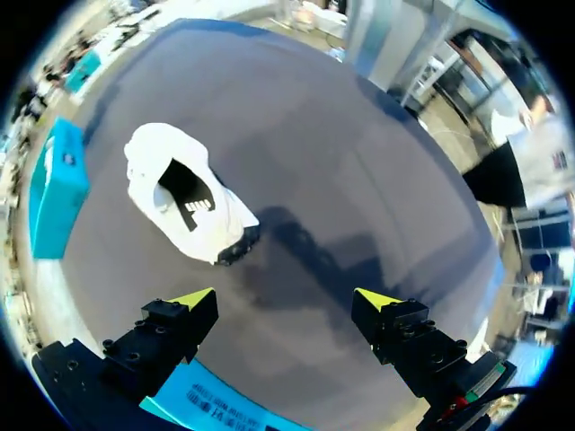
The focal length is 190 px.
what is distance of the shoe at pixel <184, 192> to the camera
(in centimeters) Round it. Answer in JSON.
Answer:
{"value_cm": 24}
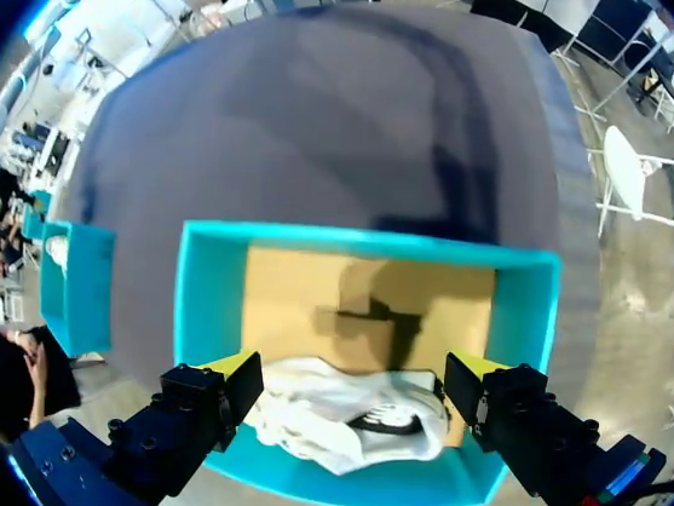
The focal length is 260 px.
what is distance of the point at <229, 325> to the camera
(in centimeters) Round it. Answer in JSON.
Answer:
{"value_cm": 32}
